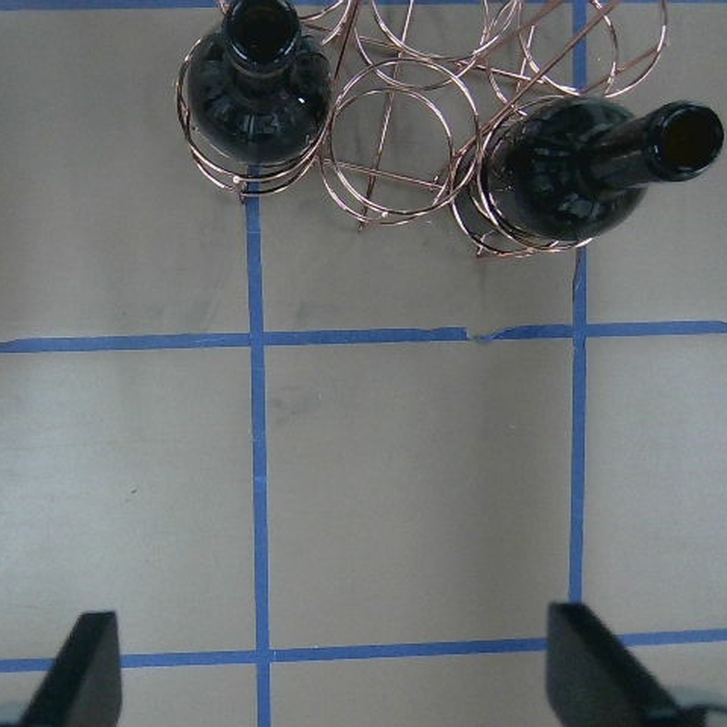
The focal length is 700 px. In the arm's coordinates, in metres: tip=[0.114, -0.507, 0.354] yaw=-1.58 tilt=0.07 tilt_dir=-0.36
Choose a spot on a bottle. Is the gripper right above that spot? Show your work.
Bottle: at (258, 71)
Spot straight below the gripper: (282, 431)
Error right in the image ≈ -0.013 m
Error up in the image ≈ 0.161 m
Image right, in the arm's axes = (cos(yaw), sin(yaw)) = (cos(-1.58), sin(-1.58)) = (-0.009, -1.000)
Image up, in the arm's axes = (-sin(yaw), cos(yaw)) = (1.000, -0.009)
Move = error right × image right + error up × image up = -0.013 × (-0.009, -1.000) + 0.161 × (1.000, -0.009) = (0.161, 0.012) m
New position = tip + move = (0.114, -0.507) + (0.161, 0.012) = (0.275, -0.495) m
Distance to move = √(0.161² + 0.012²) = 0.161 m
Lined up (within 0.02 m)? 0.161 ≥ 0.02, so no
